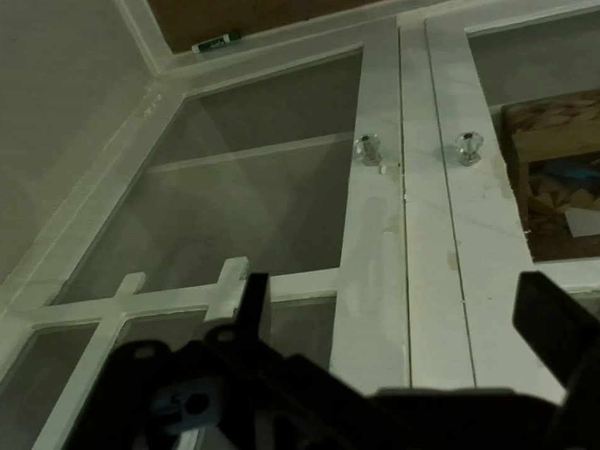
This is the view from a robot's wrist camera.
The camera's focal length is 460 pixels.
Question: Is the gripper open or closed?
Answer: It is open.

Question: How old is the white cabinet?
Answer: I can't tell the cabinet's age from a photo.

Question: What distance is the wall-side knob at (369, 149) from the camera at? Reply in plain English.
Answer: About 19.9 inches from the camera.

Question: I want the one farther from the camera, the surface at (589, 317) or the surface at (5, 336). Reply in plain English.
Answer: the surface at (5, 336)

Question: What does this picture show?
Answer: A dark robotic gripper is in front of white cabinet doors with glass panes and clear, faceted knobs.

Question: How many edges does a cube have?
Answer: A cube has 12 edges.

Question: Estimate depth: the surface at (94, 236). Reply in plain English.
Answer: 24.9 inches or so.

